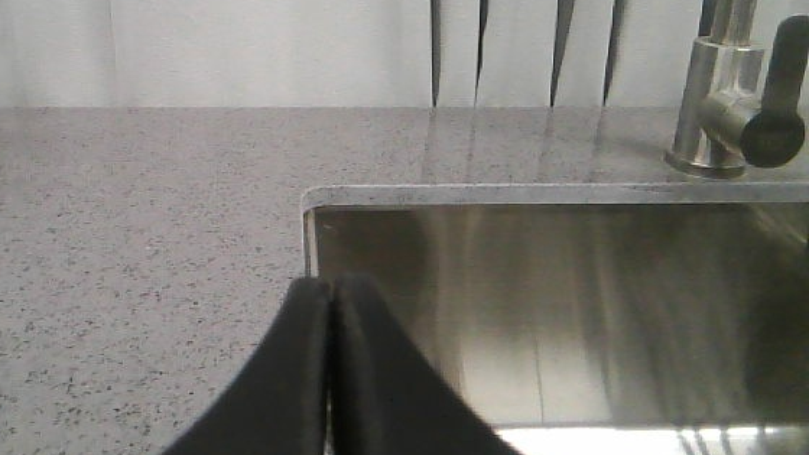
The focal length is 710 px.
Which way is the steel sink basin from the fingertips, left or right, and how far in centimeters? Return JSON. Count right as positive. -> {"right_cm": 20.1}
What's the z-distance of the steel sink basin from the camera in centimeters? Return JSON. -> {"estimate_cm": 47.1}
